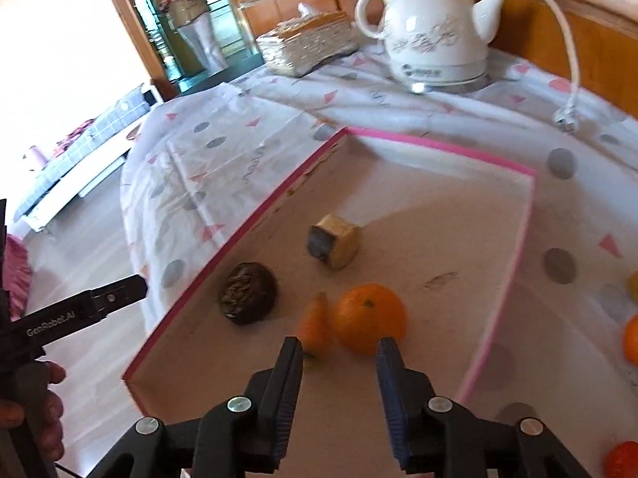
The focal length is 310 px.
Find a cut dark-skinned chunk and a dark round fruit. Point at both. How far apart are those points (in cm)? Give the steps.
Cut dark-skinned chunk: pixel (334, 241), depth ~ 19.7 cm
Dark round fruit: pixel (248, 292), depth ~ 19.8 cm
Offset across the image ~ 6.6 cm
Depth offset = 19.8 - 19.7 = 0.1 cm
Distance = sqrt(offset across the image**2 + depth offset**2) = sqrt(6.6**2 + 0.1**2) = 6.6 cm
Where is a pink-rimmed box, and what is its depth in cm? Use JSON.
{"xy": [511, 264], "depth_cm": 16.2}
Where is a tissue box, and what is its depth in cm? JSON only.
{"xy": [307, 40], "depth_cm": 46.8}
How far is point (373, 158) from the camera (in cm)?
28.7
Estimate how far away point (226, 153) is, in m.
0.380
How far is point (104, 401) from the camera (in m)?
0.768
